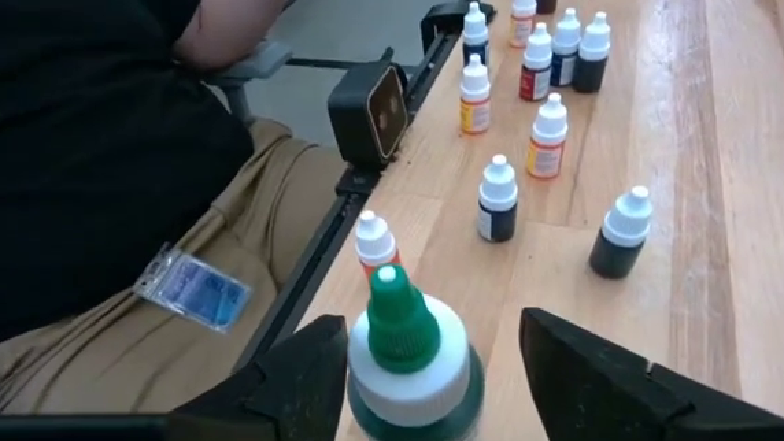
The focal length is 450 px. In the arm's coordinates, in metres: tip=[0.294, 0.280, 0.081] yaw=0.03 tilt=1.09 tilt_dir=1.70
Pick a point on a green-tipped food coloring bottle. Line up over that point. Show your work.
Green-tipped food coloring bottle: at (411, 377)
Going straight down, the gripper lands at: (435, 324)
Offset right in the image ≈ -0.005 m
Offset up in the image ≈ -0.018 m
Image right, in the arm's axes = (cos(yaw), sin(yaw)) = (cos(0.03), sin(0.03)) = (1.000, 0.030)
Image up, in the arm's axes = (-sin(yaw), cos(yaw)) = (-0.030, 1.000)
Move = offset right * image right + offset up * image up = -0.005 * (1.000, 0.030) + (-0.018) * (-0.030, 1.000) = (-0.004, -0.018) m
New position = tip + move = (0.294, 0.280) + (-0.004, -0.018) = (0.290, 0.262) m
Distance to move = sqrt((-0.004)^2 + (-0.018)^2) = 0.018 m
Lined up already (within 0.02 m)? 0.018 < 0.02, so yes
